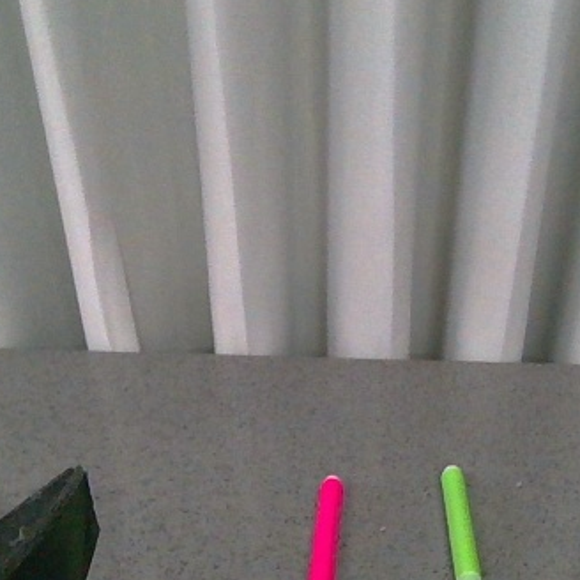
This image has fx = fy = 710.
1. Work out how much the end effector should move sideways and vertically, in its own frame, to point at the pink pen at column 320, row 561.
0.6 centimeters left, then 25.9 centimeters down
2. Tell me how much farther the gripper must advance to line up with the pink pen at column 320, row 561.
22.1 centimeters
